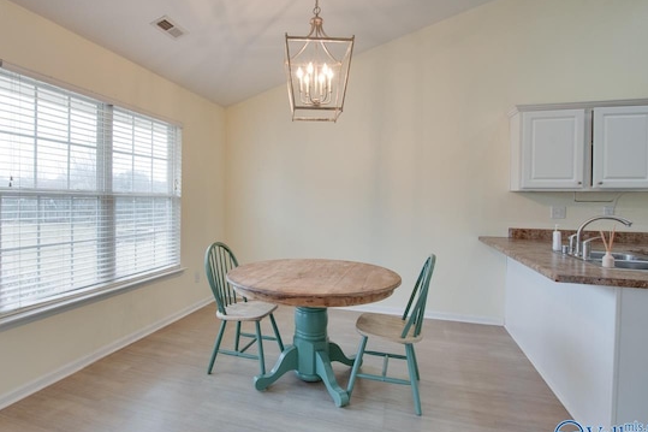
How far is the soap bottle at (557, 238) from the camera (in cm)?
273.5
